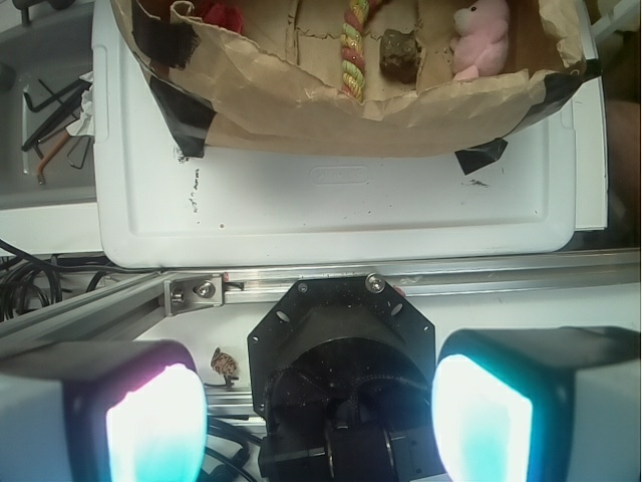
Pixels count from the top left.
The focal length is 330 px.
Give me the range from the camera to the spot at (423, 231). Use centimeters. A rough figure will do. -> 29 centimeters
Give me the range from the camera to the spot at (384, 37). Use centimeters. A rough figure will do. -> 27 centimeters
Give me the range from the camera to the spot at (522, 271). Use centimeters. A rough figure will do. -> 29 centimeters
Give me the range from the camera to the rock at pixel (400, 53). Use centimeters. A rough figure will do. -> 26 centimeters
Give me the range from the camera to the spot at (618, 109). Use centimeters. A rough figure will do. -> 29 centimeters
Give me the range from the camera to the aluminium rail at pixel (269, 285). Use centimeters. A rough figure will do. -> 30 centimeters
